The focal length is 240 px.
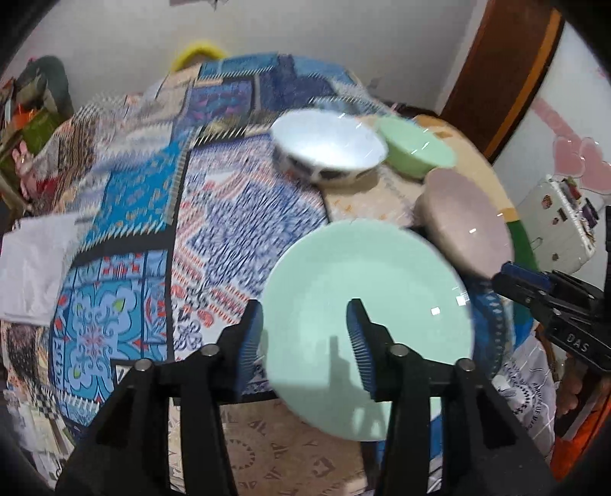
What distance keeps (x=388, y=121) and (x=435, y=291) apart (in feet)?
0.923

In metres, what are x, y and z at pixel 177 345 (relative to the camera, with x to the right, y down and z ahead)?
(-0.110, 0.084, 0.166)

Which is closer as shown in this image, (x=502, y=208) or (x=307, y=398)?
(x=307, y=398)

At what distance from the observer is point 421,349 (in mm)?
168

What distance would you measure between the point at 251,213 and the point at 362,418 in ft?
0.698

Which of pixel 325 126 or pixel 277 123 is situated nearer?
pixel 277 123

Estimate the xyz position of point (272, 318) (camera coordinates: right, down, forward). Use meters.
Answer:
(-0.024, 0.050, 0.158)

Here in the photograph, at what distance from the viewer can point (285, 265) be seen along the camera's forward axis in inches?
7.12

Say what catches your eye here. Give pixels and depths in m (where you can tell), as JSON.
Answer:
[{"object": "mint green plate", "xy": [318, 299], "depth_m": 0.185}, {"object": "patchwork bed cover", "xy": [153, 229], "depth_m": 0.218}, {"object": "white cloth", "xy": [34, 267]}]

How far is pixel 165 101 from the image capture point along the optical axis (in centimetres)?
47.3

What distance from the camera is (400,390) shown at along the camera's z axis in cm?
5.8

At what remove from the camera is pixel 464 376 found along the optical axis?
0.188 feet

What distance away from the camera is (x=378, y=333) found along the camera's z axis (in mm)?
89

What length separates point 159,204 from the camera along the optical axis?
0.236 metres

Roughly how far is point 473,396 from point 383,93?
2047 mm

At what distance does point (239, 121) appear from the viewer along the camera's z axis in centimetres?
37.4

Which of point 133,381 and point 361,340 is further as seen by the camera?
point 361,340

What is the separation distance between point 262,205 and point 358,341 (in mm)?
181
